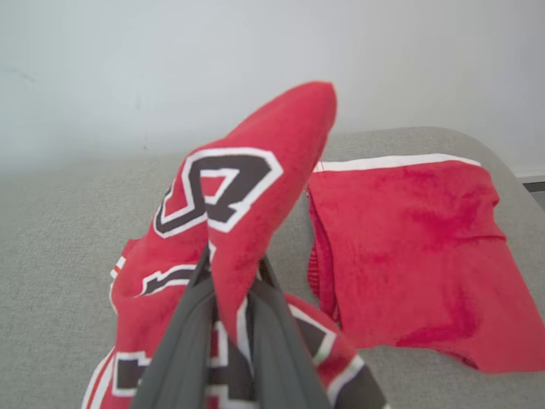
The distance between the camera and pixel x=453, y=356 comes out to 0.197 metres.
Measured from the camera, pixel x=49, y=236 is 0.278 metres away.
The distance of pixel x=397, y=338 from pixel x=352, y=84 is about 0.381 metres.
